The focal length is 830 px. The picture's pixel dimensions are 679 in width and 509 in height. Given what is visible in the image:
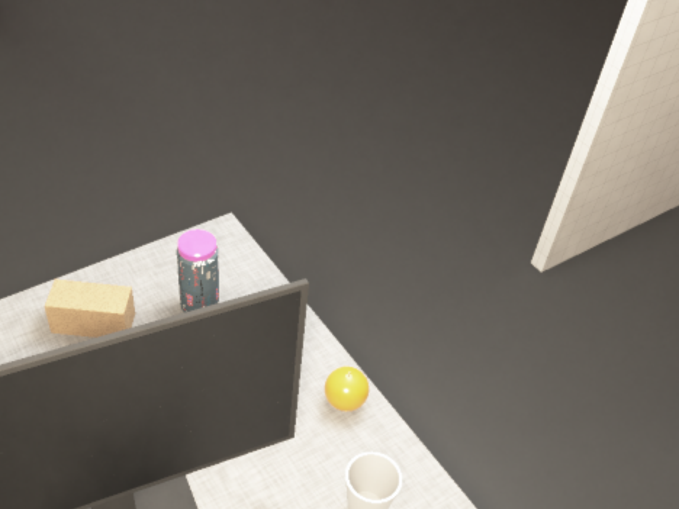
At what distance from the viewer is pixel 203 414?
0.98 meters

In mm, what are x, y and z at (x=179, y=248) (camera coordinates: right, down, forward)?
(-254, -9, 1288)

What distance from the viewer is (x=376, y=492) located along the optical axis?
1178mm

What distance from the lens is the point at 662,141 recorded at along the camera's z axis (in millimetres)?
2297

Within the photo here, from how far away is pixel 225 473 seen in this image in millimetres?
1186

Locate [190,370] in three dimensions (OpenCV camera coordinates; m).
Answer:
(-0.167, 0.130, 0.913)

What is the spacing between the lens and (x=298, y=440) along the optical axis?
123.8 centimetres

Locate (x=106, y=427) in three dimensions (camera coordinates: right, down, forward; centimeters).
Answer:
(-26.4, 19.6, 91.6)

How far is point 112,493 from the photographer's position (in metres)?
1.02

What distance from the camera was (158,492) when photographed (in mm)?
1143

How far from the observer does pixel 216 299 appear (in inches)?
54.23

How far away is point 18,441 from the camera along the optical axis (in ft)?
2.83
